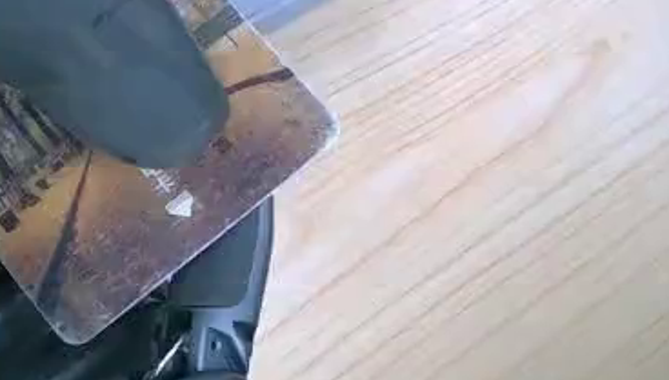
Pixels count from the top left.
### Give the 3D distance separating the surface at <655, 66> and the surface at <539, 30>.
5.6cm

### What is the distance between the surface at <422, 120> and the surface at <637, 157>, measured point to point?
9.4cm

### Give me the range from the camera to the surface at <655, 66>.
29.2cm

### Kindly provide the distance between the surface at <453, 337> and the surface at <659, 100>.
11.4cm

### How far away from the viewer does the surface at <659, 100> sit?
29.5cm

### Need depth of the surface at <539, 30> from the camera.
26.1cm

### For this image, determine the depth of the surface at <422, 120>.
23.8cm

### Where along the depth axis is the surface at <453, 337>, counting from the camera?
25.3cm

